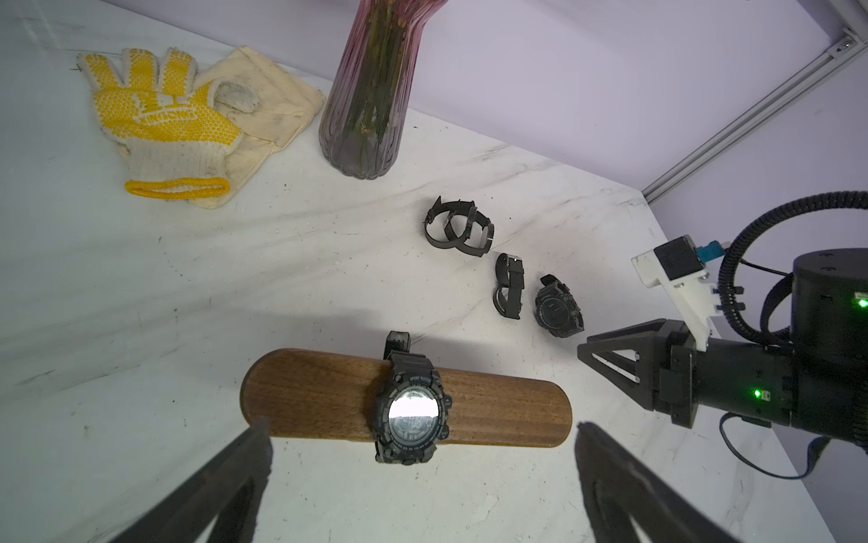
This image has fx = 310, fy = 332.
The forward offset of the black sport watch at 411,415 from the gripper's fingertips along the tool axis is 7.3 centimetres.
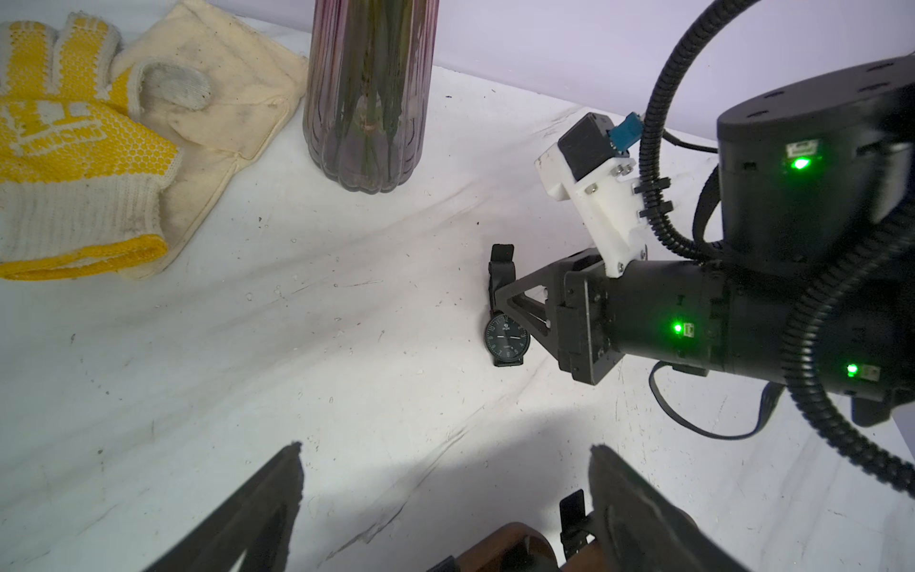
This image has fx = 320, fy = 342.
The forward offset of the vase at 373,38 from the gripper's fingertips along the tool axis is 17.4 centimetres.
